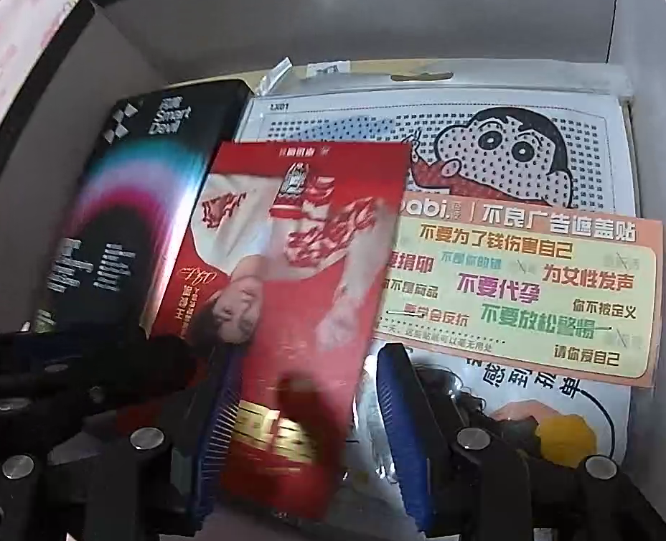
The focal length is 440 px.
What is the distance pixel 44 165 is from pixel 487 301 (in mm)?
234

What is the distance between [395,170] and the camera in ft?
0.522

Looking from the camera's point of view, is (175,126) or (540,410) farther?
(175,126)

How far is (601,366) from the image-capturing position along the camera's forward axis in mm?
111

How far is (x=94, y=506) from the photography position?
5.8 cm

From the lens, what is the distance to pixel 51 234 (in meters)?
0.220

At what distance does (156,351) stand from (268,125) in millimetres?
115

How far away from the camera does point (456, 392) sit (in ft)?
0.414

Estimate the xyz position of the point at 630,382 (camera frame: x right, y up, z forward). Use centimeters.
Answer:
(8.8, -3.4, 10.6)

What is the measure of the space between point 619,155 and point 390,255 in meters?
0.093

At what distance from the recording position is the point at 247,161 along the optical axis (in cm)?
18.5

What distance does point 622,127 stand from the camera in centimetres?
13.4

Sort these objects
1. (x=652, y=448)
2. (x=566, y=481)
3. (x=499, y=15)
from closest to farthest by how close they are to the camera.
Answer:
1. (x=566, y=481)
2. (x=652, y=448)
3. (x=499, y=15)

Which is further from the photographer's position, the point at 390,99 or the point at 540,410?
the point at 390,99

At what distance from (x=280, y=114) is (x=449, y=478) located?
0.545 ft

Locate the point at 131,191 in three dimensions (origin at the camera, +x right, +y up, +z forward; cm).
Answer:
(-10.2, 3.9, 20.5)

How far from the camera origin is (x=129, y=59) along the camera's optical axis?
0.244 m

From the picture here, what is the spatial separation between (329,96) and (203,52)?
0.365 ft

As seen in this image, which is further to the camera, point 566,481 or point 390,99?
point 390,99

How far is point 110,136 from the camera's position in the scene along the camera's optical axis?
0.230 m

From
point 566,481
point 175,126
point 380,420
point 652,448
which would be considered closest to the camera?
point 566,481

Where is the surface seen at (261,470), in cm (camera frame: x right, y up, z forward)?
(-2.3, -6.8, 13.8)

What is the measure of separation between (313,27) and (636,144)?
0.545ft
